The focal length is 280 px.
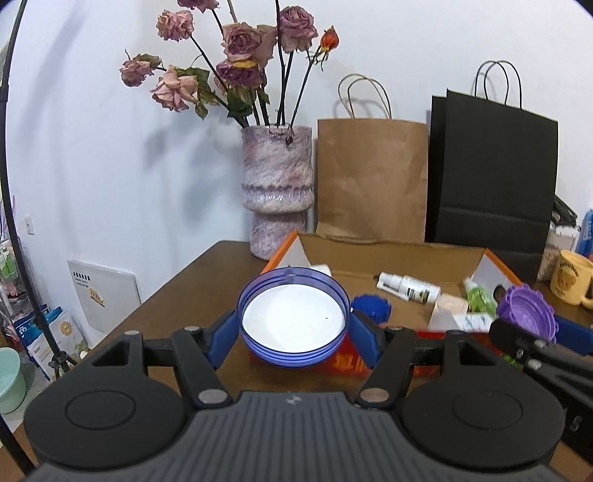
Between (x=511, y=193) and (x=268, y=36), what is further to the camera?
(x=511, y=193)

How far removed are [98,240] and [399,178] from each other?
0.911 m

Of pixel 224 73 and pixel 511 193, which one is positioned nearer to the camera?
pixel 224 73

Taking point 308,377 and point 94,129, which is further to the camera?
point 94,129

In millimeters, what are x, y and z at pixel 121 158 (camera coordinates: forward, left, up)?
(637, 487, 250)

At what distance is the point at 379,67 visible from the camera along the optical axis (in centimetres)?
44.5

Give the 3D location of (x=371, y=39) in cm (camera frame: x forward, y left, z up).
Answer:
(42.3, -15.3, 41.6)

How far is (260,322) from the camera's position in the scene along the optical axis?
0.157m

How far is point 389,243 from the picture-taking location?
1.385 feet

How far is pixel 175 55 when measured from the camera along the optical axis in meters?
0.505

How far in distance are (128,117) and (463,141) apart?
0.781 m

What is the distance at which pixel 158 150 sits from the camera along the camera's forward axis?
608 mm

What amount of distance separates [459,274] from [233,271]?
0.390 metres

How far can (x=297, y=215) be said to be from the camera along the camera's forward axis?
0.494 meters

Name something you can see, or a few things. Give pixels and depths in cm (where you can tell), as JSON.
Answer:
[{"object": "white spray bottle", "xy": [408, 287], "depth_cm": 37.7}, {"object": "red cardboard box", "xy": [393, 256], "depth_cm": 42.8}, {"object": "blue cap", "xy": [371, 306]}, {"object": "purple cap", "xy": [526, 313], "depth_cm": 14.0}]

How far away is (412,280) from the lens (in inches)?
14.98

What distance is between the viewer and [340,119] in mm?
466

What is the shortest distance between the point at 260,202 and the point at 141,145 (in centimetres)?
42.5
